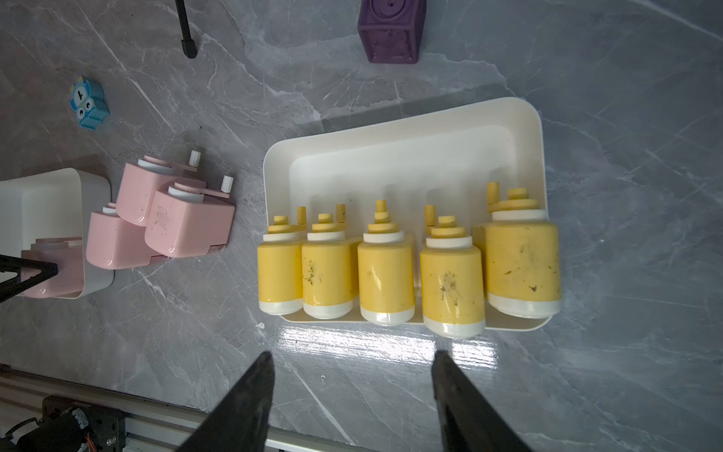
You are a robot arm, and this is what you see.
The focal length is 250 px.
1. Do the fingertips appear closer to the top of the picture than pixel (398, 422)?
Yes.
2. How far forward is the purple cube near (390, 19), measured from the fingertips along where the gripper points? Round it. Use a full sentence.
The purple cube near (390, 19) lies ahead of the gripper tips, along the gripper axis, by 22 cm.
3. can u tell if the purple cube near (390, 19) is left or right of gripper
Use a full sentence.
To grasp the purple cube near (390, 19), the jaws have to slide right.
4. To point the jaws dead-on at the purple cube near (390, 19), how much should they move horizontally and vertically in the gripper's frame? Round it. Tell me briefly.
It's 3 cm right and 14 cm up.
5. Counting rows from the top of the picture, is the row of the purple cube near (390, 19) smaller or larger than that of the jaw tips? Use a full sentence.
The row number is smaller for the purple cube near (390, 19).
